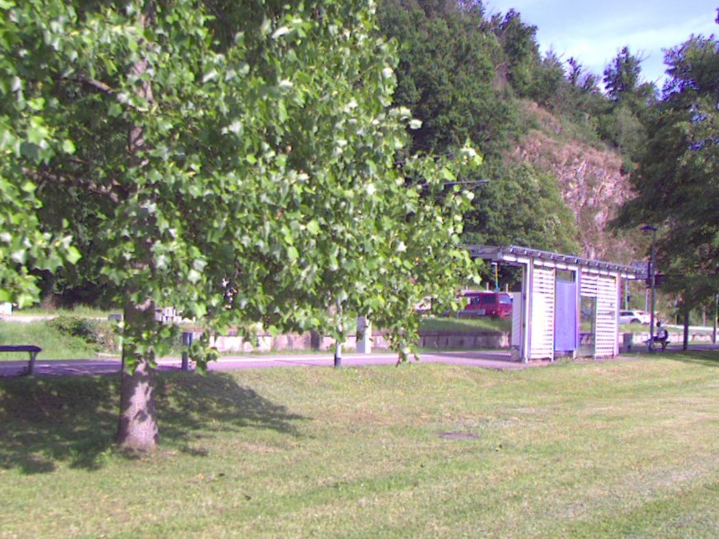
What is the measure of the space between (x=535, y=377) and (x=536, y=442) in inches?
333

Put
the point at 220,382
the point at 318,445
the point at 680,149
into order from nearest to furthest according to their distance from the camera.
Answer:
the point at 318,445 < the point at 220,382 < the point at 680,149

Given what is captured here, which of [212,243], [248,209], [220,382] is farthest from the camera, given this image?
[220,382]

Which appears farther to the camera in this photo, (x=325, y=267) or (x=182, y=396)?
(x=182, y=396)

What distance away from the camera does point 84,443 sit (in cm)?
858

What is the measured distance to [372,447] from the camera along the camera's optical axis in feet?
31.1

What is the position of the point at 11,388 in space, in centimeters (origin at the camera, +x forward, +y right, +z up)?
(1078, -471, -155)

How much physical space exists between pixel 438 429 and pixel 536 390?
20.2ft

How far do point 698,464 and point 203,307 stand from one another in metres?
5.21

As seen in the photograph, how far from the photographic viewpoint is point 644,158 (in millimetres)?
34003

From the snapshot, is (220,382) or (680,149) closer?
(220,382)

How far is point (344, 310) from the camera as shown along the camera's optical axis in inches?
301

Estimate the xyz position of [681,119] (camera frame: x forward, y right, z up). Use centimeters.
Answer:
(2812, 1023, 458)

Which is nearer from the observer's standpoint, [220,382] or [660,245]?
[220,382]

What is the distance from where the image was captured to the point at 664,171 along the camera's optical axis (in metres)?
32.4

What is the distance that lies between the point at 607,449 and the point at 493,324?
1438 inches

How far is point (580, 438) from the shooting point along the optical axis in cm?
1071

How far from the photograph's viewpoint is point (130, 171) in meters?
6.84

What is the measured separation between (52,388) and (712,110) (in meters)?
23.3

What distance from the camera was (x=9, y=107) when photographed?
5967 mm

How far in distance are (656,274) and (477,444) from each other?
23.8 metres

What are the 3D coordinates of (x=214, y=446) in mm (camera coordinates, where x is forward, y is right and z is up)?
(9081, -1618, -1906)

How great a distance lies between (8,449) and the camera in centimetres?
894
